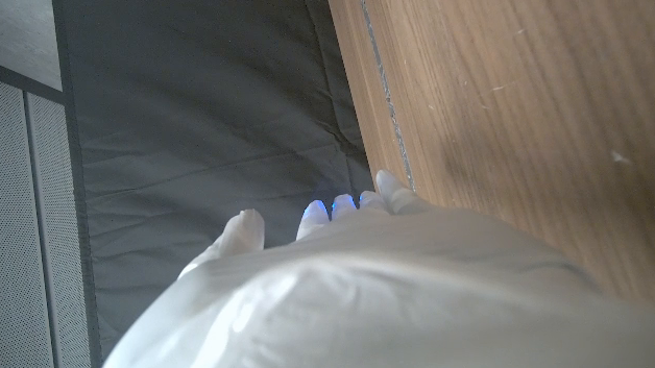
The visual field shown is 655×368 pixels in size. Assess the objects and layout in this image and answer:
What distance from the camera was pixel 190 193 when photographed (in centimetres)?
62.2

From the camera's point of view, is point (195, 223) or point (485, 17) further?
point (195, 223)

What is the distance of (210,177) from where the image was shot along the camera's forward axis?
0.62 meters

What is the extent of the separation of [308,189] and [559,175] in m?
0.51

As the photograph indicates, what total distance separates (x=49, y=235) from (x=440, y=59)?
1.75 metres

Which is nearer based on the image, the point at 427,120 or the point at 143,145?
the point at 427,120

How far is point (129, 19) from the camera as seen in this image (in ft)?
2.28

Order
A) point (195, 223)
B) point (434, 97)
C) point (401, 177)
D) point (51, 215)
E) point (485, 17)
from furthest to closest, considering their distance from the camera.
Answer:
point (51, 215) > point (195, 223) > point (401, 177) > point (434, 97) > point (485, 17)

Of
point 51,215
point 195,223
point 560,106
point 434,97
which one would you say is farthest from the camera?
point 51,215

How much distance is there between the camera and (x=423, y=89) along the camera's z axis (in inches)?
8.87

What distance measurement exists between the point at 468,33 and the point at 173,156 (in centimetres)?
70.7

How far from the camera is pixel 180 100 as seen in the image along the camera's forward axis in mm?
652

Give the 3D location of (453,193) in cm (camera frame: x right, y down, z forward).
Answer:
(11.4, 0.8, 21.3)

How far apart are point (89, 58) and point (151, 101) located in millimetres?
250

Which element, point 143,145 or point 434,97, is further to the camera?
point 143,145

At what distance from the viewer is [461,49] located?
0.535 ft

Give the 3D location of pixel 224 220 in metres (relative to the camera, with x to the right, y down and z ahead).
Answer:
(-0.273, 0.090, 0.607)

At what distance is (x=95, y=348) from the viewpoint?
0.59 m

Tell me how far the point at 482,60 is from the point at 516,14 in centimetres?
2.9

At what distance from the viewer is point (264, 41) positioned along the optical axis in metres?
0.65

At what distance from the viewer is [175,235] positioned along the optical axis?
61.3 cm

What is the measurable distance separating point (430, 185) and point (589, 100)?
0.16 m

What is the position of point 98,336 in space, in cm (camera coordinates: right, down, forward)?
(-61.3, 37.5, 59.8)
